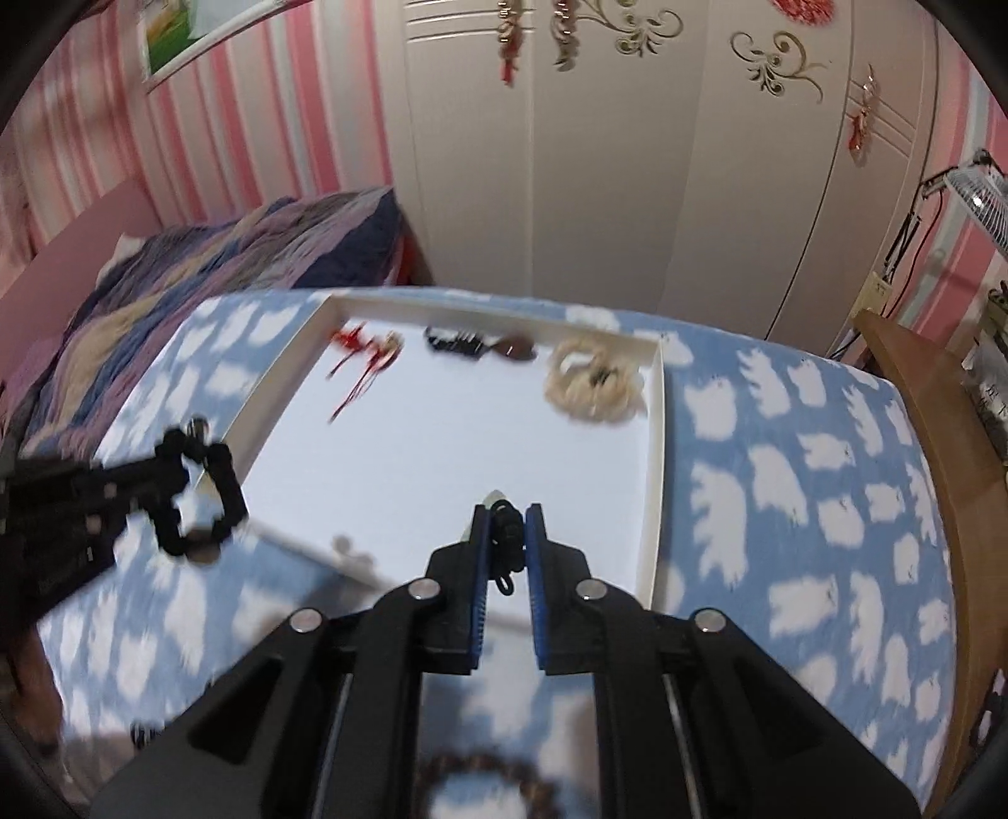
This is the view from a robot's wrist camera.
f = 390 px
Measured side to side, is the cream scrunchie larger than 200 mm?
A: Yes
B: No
B
